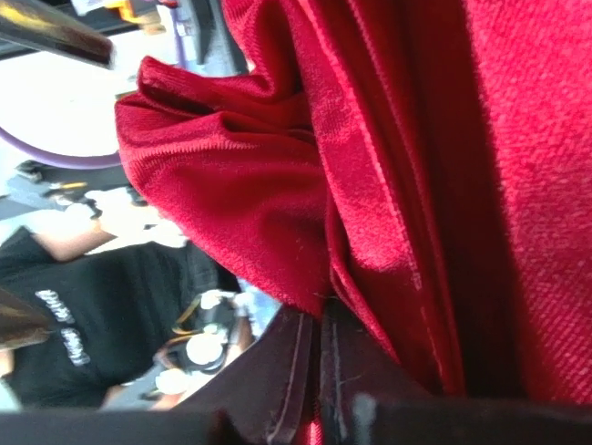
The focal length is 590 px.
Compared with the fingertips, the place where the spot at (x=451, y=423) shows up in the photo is lower.
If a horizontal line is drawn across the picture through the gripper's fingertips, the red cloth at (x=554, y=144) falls above it.
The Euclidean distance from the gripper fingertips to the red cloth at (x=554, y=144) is 8.6 cm.
